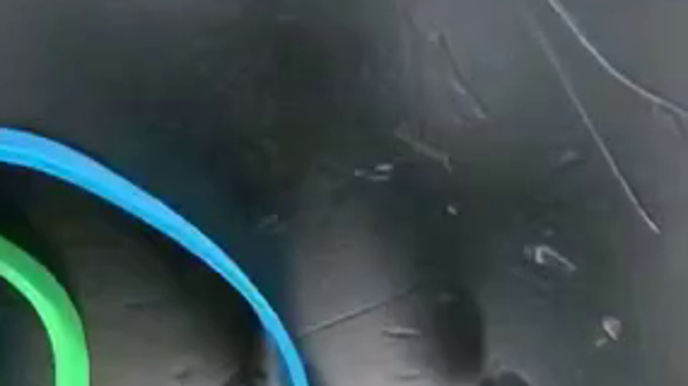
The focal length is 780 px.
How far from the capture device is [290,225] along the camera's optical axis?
0.357ft

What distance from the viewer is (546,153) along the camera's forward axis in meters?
0.11

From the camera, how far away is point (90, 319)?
0.11 m

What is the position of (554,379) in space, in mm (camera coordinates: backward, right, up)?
(-117, 32, -28)

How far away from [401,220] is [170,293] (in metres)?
0.03

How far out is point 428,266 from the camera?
0.367 ft

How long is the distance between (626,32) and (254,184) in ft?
0.17

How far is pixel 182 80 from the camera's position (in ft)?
0.34

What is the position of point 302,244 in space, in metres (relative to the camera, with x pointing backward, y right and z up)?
(-0.109, -0.006, -0.007)

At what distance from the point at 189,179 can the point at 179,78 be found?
0.53 inches

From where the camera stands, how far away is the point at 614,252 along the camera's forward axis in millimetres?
114

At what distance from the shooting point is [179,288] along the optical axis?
110 mm

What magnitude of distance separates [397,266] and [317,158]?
0.02 metres

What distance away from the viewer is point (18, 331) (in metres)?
0.11
